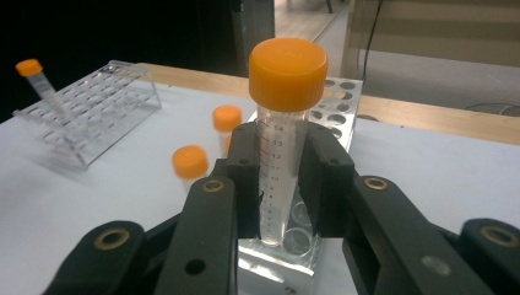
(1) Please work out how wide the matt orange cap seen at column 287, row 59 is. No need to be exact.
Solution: About 17 mm
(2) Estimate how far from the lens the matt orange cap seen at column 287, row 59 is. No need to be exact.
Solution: About 58 mm
